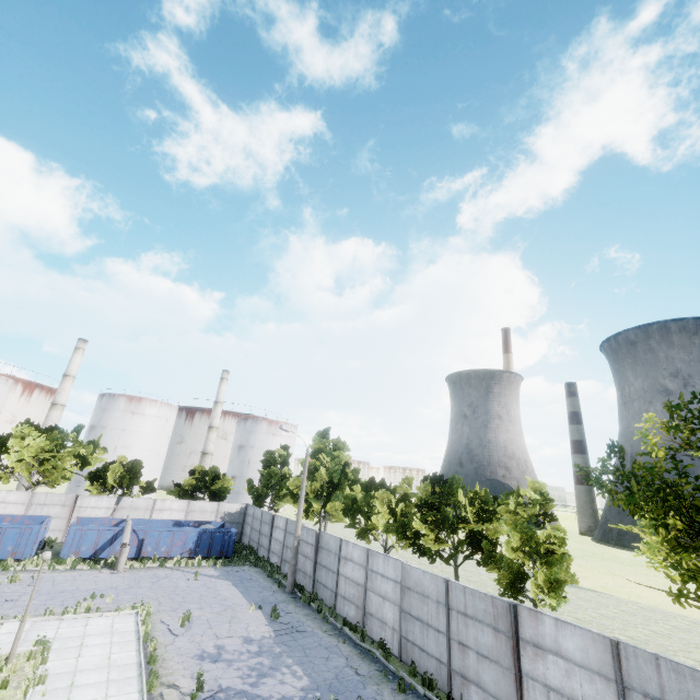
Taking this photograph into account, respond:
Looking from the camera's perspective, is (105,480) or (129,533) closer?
(129,533)

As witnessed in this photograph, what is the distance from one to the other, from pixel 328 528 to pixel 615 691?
160 ft

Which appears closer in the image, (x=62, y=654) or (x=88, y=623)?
(x=62, y=654)

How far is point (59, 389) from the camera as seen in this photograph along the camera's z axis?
5638 centimetres

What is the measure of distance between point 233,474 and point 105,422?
23.9m

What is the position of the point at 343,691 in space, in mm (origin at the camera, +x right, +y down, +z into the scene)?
(-214, 12169, 12461)

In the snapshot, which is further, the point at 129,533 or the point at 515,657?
the point at 129,533

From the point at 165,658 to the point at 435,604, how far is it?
10673mm

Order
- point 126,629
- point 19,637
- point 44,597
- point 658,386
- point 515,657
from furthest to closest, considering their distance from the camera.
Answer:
point 658,386 → point 44,597 → point 126,629 → point 19,637 → point 515,657

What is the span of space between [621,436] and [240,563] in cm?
8348

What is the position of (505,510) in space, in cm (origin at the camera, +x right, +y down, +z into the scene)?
(780, 802, 1752)

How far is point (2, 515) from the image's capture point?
85.4 ft

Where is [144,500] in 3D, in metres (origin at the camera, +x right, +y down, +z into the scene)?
(-19.30, 14.15, 32.94)

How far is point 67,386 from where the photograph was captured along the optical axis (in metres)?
56.9

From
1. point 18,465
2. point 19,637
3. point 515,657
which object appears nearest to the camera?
point 515,657

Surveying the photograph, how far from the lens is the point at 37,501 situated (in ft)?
95.7

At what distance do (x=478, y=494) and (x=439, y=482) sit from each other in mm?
2361

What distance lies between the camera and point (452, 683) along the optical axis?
42.0 feet

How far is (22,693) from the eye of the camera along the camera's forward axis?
10.6 meters

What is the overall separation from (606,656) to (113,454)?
65.8 m

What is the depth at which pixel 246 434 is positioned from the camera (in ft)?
231

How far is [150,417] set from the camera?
60688 millimetres

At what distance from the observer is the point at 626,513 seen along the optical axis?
6675 centimetres
